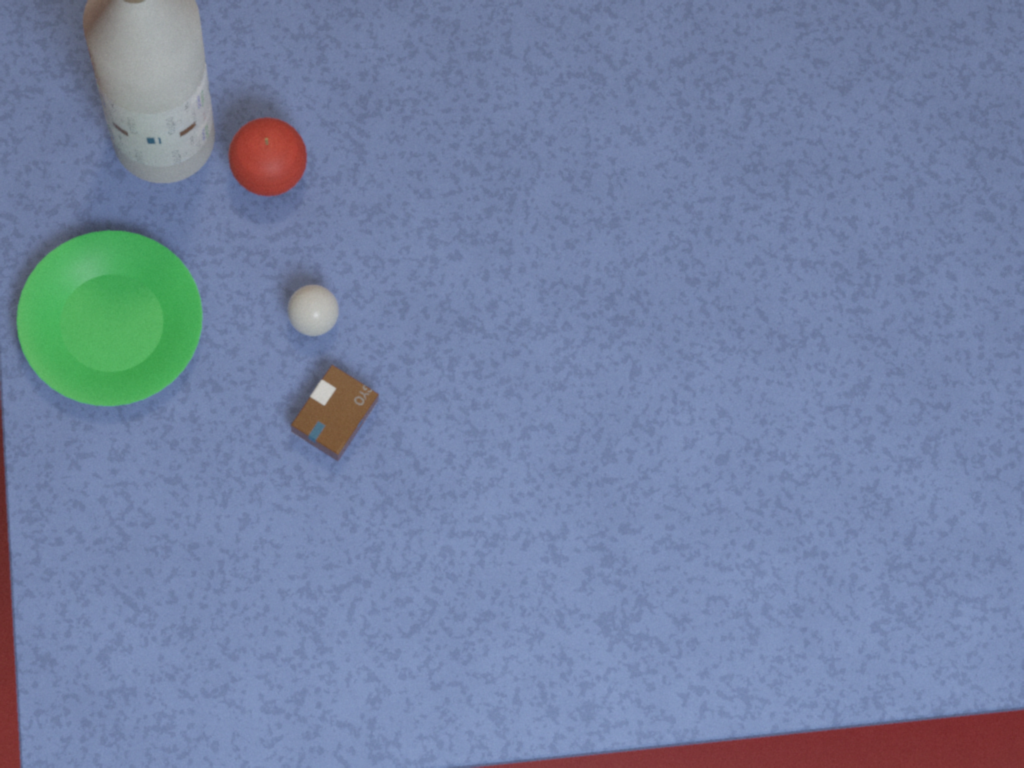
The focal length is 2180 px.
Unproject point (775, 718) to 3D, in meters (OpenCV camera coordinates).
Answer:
(0.216, 0.275, 1.788)

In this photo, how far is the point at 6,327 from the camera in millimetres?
1821

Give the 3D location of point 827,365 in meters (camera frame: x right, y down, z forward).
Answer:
(0.271, -0.016, 1.872)

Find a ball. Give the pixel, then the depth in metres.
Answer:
(313, 310), 1.803 metres

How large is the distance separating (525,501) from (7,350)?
0.450 meters

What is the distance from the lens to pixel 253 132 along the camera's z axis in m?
1.823

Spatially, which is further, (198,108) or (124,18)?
(198,108)

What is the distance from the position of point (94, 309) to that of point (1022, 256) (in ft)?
2.640

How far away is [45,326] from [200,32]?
11.99 inches

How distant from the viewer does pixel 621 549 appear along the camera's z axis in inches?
71.43

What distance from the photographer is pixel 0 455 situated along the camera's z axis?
2658 millimetres

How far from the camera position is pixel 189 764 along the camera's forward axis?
173.9 centimetres

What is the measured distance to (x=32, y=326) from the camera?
1808mm

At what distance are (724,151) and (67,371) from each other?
59.9 centimetres

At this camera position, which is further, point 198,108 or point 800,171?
point 800,171

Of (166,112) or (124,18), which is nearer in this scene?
(124,18)

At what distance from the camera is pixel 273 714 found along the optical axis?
69.09 inches

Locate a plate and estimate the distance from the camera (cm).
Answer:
[109, 318], 182.6 cm

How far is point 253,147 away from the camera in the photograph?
1817mm
